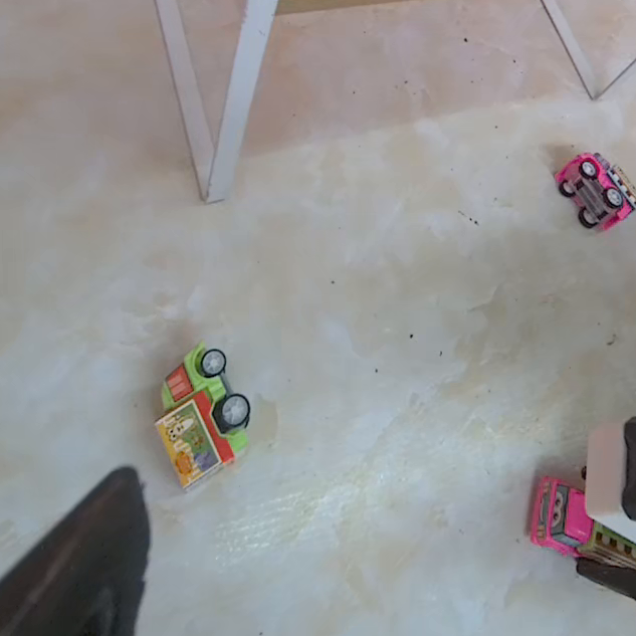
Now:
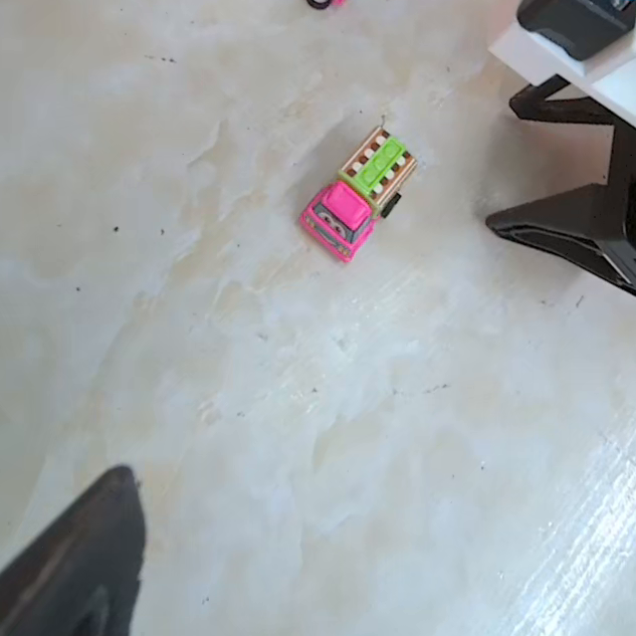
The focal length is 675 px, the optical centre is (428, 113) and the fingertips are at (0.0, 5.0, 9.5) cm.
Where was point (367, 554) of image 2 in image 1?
out of view
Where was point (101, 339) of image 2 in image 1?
[382, 417]
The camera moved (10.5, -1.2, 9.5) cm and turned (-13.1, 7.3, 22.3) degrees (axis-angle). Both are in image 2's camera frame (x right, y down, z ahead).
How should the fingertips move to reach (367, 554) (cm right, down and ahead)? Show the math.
In image 1: out of view, so can't triangulate
Depth by eye: about 26.5 cm
Right of the camera: about -2.4 cm
Down from the camera: about 16.2 cm
Offset = (right, down, depth) - fingertips = (-2.4, 16.2, 26.5) - (0.0, 5.0, 9.5) = (-2.4, 11.2, 17.0) cm
Is that point where the fingertips would close? no
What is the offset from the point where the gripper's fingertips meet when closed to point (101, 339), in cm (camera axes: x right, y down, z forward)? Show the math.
In image 1: (382, 417)
Lens distortion: small
Without the rotation = (382, 417) rotated by (13.1, -7.3, -22.3) degrees = (386, 262)
Parallax in x = 386 - 101 = 285 px
Pixels from centre = 386 - 428 = -42 px
Depth = (focal length * move right - pixels from centre * move ahead) / parallax = (675 * 10.5 - (-42) * 9.5) / 285 = (7087.5 - (-399)) / 285 = 7486.5 / 285 = 26.3 cm
Right of the camera: about -12.7 cm
Down from the camera: about 8.2 cm
Offset = (right, down, depth) - fingertips = (-12.7, 8.2, 26.3) - (0.0, 5.0, 9.5) = (-12.7, 3.2, 16.8) cm
Is that point where the fingertips would close? no
